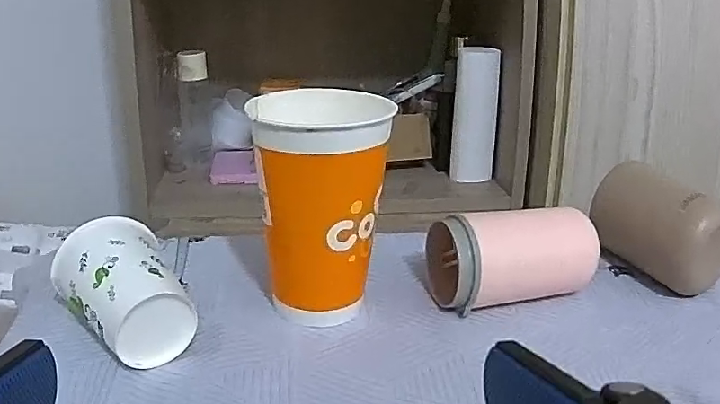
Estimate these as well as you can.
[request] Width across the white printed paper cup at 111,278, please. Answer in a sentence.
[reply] The width of the white printed paper cup at 111,278 is 0.057 metres.
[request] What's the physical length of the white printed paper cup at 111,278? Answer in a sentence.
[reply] The physical length of the white printed paper cup at 111,278 comes to roughly 0.101 metres.
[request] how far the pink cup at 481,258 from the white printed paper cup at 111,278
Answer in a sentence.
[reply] A straight line from the pink cup at 481,258 to the white printed paper cup at 111,278 would be 0.223 metres long.
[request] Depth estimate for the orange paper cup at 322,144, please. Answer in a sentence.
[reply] The photo places the orange paper cup at 322,144 at a depth of 0.365 metres.
